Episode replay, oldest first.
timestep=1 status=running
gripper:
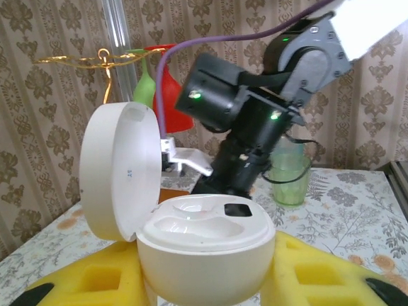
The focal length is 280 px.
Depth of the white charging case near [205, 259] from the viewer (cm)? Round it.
6
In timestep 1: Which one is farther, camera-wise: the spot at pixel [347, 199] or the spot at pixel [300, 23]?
spot at pixel [347, 199]
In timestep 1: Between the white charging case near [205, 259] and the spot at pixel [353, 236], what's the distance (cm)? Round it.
50
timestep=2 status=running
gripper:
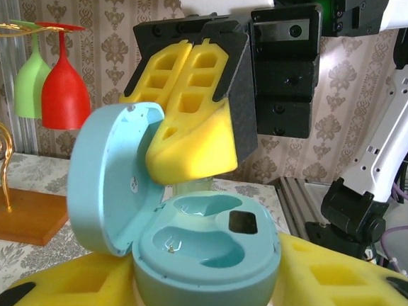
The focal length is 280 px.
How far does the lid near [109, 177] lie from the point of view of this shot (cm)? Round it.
7
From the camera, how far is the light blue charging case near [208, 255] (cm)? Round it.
7
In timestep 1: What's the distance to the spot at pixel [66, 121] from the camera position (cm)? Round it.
67
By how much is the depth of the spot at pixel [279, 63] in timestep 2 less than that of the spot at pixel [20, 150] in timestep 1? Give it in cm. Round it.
42
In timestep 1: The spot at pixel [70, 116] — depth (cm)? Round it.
68
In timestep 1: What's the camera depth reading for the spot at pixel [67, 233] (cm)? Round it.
57
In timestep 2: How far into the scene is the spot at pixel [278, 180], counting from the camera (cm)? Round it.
78
